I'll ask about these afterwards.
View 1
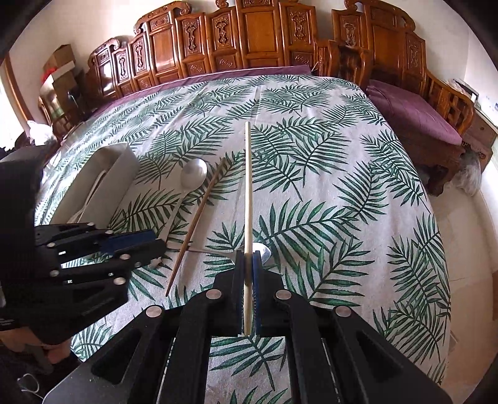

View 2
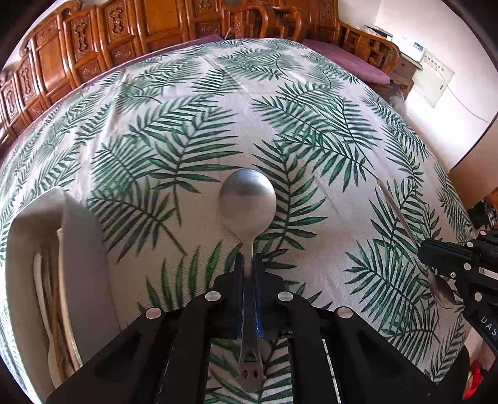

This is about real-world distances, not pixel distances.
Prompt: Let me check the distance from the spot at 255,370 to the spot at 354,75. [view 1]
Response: Around 0.955 m.

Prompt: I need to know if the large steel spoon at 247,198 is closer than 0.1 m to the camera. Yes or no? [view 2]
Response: No.

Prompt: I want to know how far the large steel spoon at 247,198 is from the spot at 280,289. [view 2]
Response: Around 0.074 m.

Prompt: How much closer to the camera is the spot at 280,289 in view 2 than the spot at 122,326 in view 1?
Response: 0.070 m.

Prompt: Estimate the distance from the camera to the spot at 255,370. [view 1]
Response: Around 0.127 m.

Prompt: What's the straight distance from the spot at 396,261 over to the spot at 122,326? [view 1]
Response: Around 0.324 m.

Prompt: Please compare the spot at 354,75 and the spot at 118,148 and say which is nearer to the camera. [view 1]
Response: The spot at 118,148.

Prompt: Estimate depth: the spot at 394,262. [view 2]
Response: Around 0.133 m.

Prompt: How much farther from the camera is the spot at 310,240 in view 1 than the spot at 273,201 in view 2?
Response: 0.052 m.

